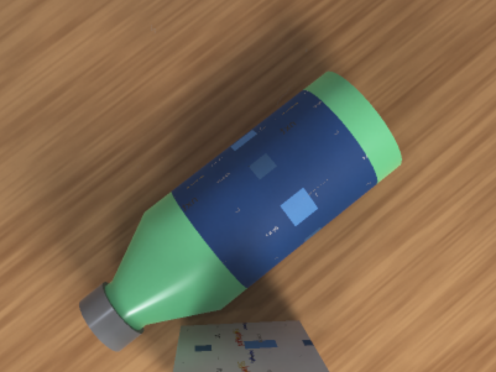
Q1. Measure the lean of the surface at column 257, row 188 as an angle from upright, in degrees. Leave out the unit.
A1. 75

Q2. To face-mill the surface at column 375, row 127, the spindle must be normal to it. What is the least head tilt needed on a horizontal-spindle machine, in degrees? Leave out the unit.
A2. 82

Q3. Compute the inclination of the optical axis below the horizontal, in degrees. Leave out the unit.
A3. 86

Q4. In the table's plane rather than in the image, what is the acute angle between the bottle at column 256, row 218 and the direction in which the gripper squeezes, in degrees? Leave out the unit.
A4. 37

